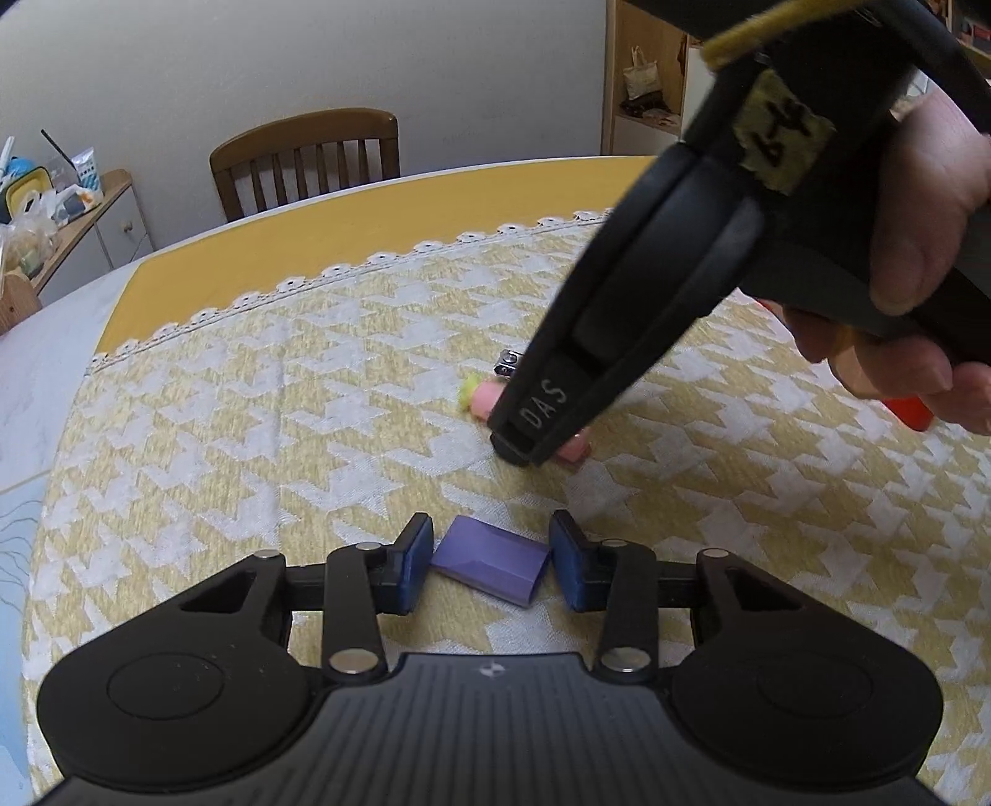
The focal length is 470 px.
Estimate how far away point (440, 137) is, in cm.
100.7
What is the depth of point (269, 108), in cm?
77.9
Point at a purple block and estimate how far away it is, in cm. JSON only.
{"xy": [480, 555], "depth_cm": 14.6}
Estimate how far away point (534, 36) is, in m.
0.89
